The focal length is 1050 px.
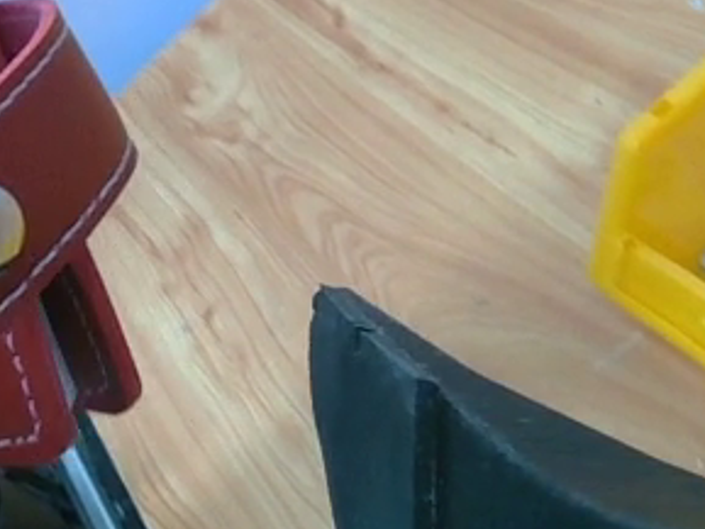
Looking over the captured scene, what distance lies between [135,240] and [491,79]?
223 mm

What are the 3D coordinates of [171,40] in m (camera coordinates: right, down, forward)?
(-0.123, -0.153, 0.705)

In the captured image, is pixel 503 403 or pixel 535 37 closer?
pixel 503 403

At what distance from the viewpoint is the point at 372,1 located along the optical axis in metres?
0.63

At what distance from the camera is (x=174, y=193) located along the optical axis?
628 mm

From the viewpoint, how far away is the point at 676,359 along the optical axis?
44.1cm

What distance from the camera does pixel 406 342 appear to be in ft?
0.41

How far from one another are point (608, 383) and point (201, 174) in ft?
0.90

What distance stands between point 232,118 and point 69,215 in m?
0.52

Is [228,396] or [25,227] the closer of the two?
[25,227]

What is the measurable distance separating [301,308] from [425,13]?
0.612 feet

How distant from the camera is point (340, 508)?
0.14m

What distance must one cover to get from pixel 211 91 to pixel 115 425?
8.86 inches

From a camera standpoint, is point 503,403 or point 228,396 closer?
point 503,403

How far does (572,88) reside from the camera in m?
0.53

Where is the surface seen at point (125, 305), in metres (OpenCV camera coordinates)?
(-0.131, 0.025, 0.600)

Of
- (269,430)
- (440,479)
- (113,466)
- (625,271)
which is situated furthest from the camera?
(113,466)

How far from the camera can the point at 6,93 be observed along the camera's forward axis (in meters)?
0.12

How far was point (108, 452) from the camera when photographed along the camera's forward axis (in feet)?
1.80

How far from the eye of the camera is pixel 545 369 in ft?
1.52

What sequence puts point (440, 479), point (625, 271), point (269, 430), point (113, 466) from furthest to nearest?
point (113, 466) > point (269, 430) > point (625, 271) > point (440, 479)

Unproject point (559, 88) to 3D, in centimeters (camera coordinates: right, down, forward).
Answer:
(9.4, -8.5, 53.3)

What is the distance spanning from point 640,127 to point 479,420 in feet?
1.05
